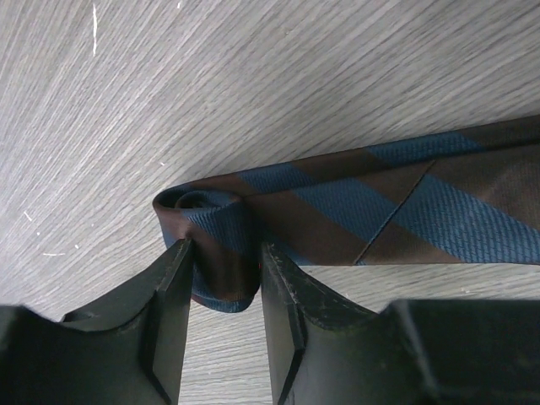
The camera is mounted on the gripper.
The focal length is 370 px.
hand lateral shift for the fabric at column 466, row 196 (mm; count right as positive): +76
